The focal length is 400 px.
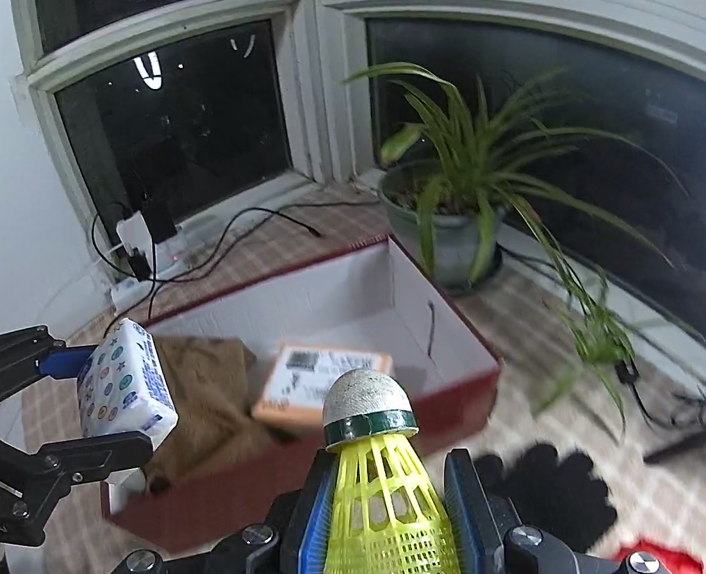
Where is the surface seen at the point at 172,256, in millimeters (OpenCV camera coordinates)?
(-253, -51, 516)

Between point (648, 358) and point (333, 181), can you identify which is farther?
point (333, 181)

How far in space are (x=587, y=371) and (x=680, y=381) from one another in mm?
129

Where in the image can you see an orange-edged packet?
(319, 381)

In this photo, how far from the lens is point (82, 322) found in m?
0.48

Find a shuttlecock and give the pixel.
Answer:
[389, 528]

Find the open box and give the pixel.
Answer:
(453, 355)

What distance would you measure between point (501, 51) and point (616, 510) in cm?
50.4

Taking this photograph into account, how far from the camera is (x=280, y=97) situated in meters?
0.63

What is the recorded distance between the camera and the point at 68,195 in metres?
0.42

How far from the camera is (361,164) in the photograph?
70.9 centimetres

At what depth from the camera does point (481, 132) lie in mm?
369

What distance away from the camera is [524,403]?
0.33 metres

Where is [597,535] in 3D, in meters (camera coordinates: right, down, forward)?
(0.178, 0.174, 0.203)

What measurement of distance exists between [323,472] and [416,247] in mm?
328

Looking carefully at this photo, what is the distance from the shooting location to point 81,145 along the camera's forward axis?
44.6cm

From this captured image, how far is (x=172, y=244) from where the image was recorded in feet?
1.69

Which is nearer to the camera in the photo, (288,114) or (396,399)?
(396,399)

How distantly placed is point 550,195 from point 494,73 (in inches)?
7.85

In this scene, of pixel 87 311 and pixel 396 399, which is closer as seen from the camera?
pixel 396 399
